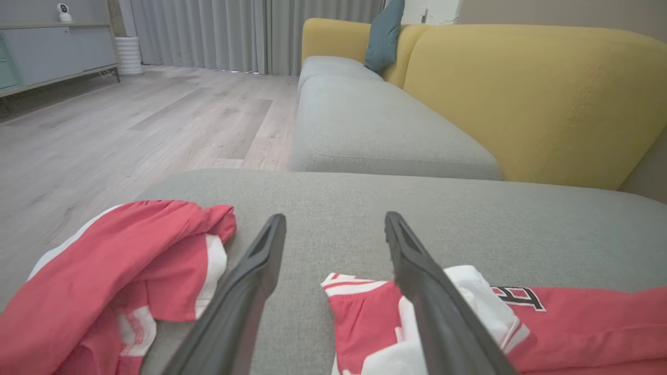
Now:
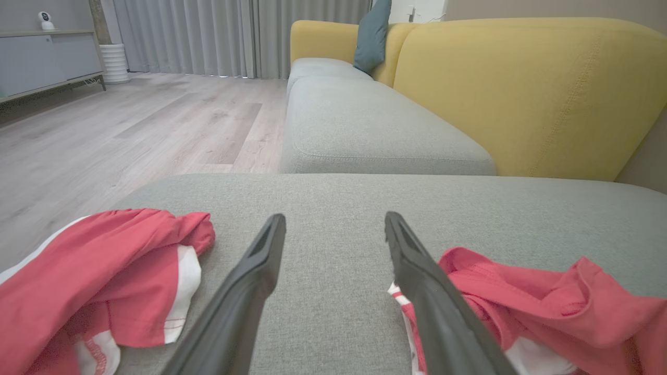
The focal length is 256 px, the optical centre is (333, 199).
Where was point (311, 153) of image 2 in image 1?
[322, 153]
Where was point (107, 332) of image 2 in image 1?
[145, 307]
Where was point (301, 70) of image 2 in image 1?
[312, 68]
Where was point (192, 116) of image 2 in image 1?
[204, 111]
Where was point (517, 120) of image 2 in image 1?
[524, 126]
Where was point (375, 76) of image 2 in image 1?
[385, 76]
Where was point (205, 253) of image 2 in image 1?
[228, 243]
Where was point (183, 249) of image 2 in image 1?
[210, 238]
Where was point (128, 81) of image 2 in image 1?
[142, 74]
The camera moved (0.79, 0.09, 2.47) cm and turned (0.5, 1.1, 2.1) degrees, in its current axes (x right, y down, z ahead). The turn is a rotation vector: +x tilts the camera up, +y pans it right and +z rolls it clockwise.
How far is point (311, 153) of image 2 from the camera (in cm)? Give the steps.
Same point in image 1: (322, 153)
Lens distortion: small
Without the rotation = (322, 153) rotated by (-0.5, -1.1, -2.1) degrees = (315, 156)
Shift in x = 315 - 311 = 4 px, too small to triangulate
Depth ≈ 60.2 cm
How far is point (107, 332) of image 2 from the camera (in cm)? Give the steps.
Same point in image 1: (145, 307)
Lens distortion: too large to triangulate
Depth ≈ 17.2 cm
